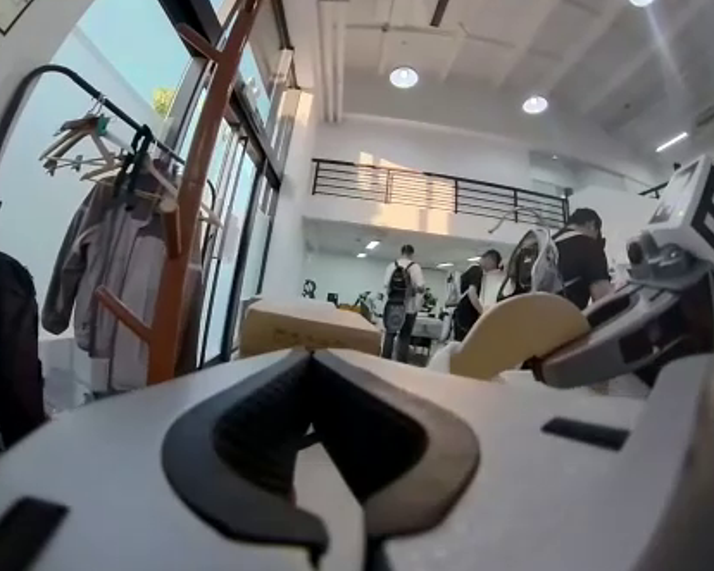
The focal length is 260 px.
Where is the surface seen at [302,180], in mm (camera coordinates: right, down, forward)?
(-926, -1825, 4215)

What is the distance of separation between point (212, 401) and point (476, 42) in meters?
5.554

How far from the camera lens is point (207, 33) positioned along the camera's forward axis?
3.163 ft

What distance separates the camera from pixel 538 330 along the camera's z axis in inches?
7.20

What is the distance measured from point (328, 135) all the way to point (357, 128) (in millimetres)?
648

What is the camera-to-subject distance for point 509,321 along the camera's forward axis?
0.188 m

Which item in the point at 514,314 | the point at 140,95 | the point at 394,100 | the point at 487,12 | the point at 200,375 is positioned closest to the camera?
the point at 200,375

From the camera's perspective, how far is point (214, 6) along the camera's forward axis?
1.005 m

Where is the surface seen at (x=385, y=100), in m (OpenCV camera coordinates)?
(0.706, -3.658, 4.458)

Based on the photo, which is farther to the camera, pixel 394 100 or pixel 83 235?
pixel 394 100

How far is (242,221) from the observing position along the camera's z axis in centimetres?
263.9

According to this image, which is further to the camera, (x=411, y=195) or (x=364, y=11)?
(x=411, y=195)

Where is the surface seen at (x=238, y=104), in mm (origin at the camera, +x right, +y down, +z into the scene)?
(-988, -1534, 1725)

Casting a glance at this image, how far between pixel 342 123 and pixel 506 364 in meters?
5.697

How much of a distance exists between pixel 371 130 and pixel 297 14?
9.239 feet

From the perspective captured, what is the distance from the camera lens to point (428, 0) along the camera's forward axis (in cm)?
238.3

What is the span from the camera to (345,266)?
5.380m

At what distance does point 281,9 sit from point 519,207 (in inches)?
223.27

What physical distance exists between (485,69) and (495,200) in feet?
8.637

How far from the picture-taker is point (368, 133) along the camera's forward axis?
4.813m

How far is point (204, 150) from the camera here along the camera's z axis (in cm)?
25.8

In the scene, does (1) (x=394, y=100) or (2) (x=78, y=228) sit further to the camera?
(1) (x=394, y=100)

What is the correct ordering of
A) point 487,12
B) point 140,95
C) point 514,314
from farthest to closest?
1. point 487,12
2. point 140,95
3. point 514,314
